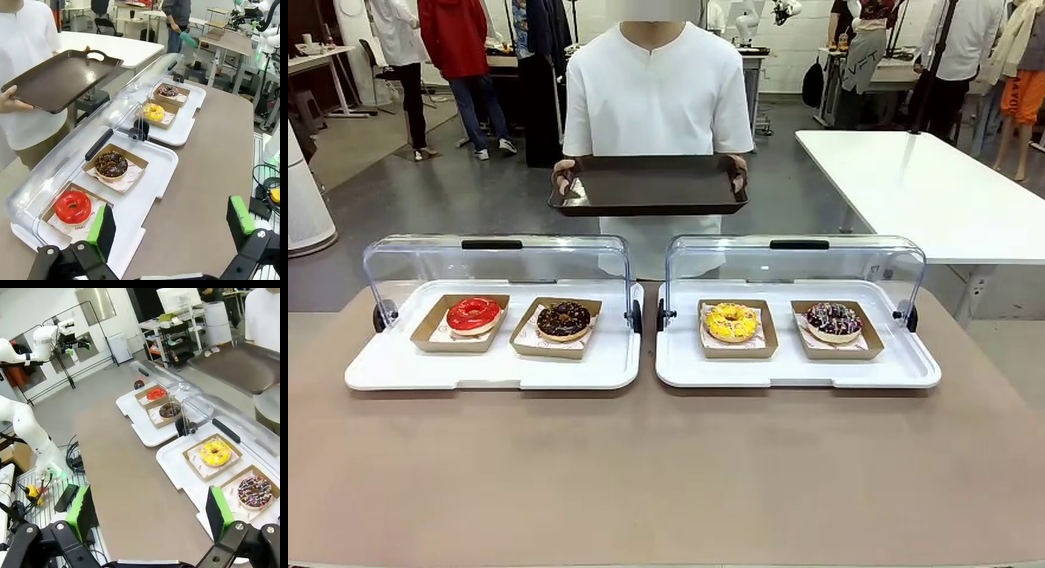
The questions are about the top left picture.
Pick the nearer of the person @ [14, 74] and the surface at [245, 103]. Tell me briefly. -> The person @ [14, 74].
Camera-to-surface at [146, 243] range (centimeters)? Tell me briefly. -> Roughly 45.8 cm from the viewpoint.
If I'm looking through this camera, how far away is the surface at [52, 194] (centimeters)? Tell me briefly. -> 34.5 cm, roughly.
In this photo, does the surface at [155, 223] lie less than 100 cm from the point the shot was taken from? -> Yes.
